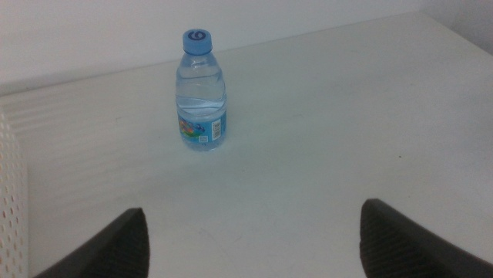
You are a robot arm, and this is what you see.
Along where the gripper points, the separation between its tips and the blue label is 32.7 cm.
In this image, the depth of the narrow cap is roughly 39.6 cm.
Lining my fingers up with the blue label takes a sideways move of 6.1 cm left.
To be in line with the narrow cap, the fingertips should slide 5.9 cm left.
In my own camera frame, to point at the narrow cap I have to go up.
